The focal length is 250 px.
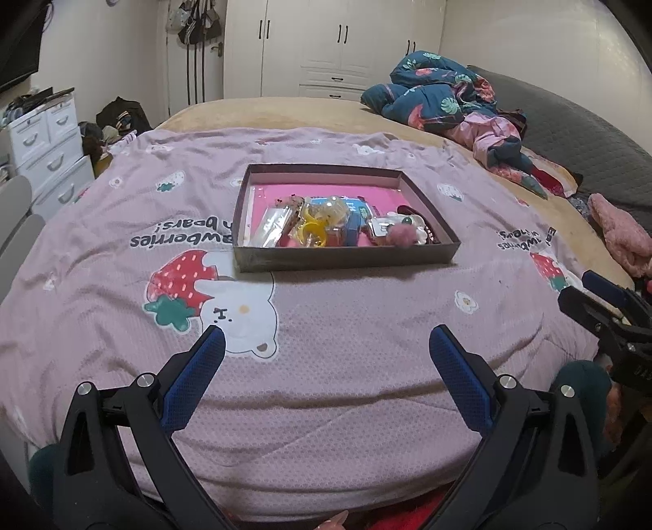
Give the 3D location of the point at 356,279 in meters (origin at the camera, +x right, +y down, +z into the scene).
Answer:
(0.036, 0.023, 0.292)

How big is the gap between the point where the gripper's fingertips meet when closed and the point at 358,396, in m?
0.100

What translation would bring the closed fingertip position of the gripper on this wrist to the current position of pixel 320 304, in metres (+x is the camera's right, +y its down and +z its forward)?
(-0.006, 0.011, 0.128)

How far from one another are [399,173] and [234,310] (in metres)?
0.407

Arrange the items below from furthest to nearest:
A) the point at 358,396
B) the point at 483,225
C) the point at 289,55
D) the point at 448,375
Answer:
the point at 289,55 > the point at 483,225 > the point at 358,396 > the point at 448,375

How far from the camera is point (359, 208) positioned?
1.328 feet

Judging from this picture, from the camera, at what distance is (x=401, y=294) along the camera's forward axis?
28.1 centimetres

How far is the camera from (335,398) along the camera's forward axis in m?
0.184

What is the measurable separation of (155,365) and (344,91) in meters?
2.863

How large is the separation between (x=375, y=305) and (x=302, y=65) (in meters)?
2.680

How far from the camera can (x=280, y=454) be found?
0.478ft

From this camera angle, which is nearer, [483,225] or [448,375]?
[448,375]

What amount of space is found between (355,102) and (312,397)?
1.873m

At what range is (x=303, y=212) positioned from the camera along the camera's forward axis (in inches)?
12.93

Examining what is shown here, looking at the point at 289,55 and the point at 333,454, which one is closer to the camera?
the point at 333,454

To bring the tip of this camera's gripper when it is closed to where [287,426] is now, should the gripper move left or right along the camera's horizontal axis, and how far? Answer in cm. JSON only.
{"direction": "left", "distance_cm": 2.9}

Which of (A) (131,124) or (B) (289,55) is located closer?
(A) (131,124)

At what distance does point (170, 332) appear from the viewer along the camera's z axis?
0.655 ft

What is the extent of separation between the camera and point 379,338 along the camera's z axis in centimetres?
23.3

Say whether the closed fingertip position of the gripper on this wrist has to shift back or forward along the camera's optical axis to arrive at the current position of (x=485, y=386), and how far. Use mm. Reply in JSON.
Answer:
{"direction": "back", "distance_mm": 68}

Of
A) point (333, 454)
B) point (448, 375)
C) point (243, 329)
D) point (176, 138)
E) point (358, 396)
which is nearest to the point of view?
point (448, 375)

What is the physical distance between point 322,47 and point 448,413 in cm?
286.3

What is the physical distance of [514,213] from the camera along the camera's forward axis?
1.583 ft

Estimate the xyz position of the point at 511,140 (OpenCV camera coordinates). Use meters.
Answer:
(0.730, -0.467, 0.700)

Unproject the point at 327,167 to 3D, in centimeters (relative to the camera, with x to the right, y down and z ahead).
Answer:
(0.3, -17.2, 44.6)

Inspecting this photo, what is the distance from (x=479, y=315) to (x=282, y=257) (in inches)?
9.79

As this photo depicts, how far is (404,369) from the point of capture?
20.9 cm
